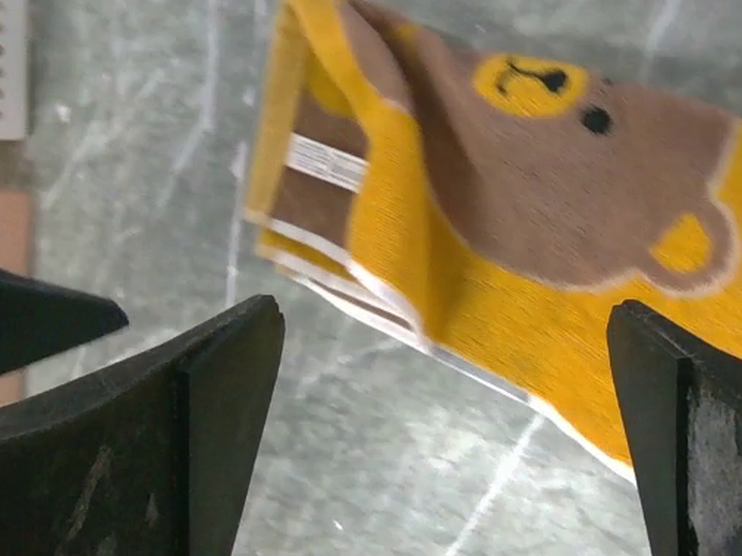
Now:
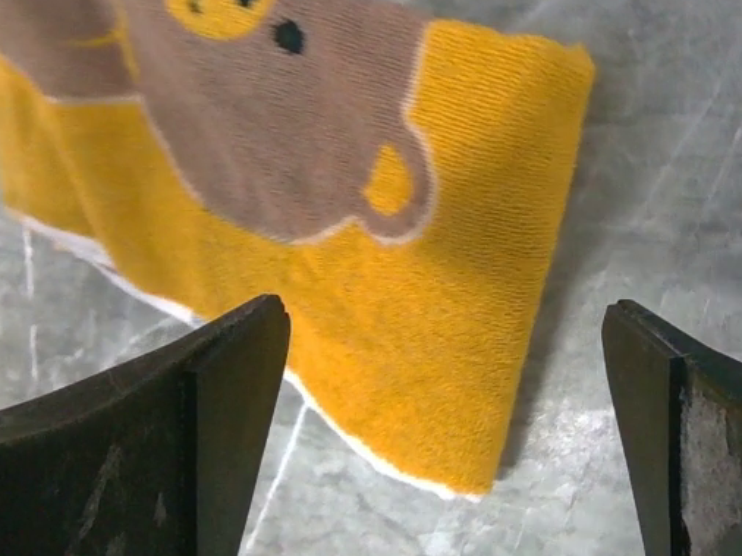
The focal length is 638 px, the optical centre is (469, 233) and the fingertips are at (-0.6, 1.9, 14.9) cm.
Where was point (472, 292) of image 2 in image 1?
out of view
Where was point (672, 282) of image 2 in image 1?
out of view
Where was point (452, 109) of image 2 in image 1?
out of view
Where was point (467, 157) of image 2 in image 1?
out of view
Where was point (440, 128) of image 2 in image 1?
out of view
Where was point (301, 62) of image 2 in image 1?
[605, 141]
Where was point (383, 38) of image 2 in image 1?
[694, 130]
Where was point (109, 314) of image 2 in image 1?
[318, 335]
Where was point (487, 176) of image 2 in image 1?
out of view
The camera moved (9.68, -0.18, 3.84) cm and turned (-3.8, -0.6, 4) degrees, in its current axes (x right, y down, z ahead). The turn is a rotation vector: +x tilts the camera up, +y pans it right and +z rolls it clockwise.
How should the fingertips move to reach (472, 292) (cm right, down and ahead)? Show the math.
Same point in image 1: out of view, so can't triangulate
Depth ~ 16.8 cm
Right of the camera = (x - centre x) * depth / focal length = (472 - 469) * 16.8 / 638 = 0.1 cm
Down from the camera = (y - centre y) * depth / focal length = (292 - 233) * 16.8 / 638 = 1.6 cm
Offset = (right, down, depth) - fingertips = (0.1, 1.6, 16.8) - (-0.6, 1.9, 14.9) = (0.7, -0.3, 1.9) cm
Would the fingertips close on that exact spot? maybe
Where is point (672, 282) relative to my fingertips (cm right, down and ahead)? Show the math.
Same point in image 1: out of view, so can't triangulate
Depth ~ 16.9 cm
Right of the camera = (x - centre x) * depth / focal length = (672 - 469) * 16.9 / 638 = 5.4 cm
Down from the camera = (y - centre y) * depth / focal length = (282 - 233) * 16.9 / 638 = 1.3 cm
Offset = (right, down, depth) - fingertips = (5.4, 1.3, 16.9) - (-0.6, 1.9, 14.9) = (6.0, -0.6, 2.0) cm
Would the fingertips close on that exact spot? no
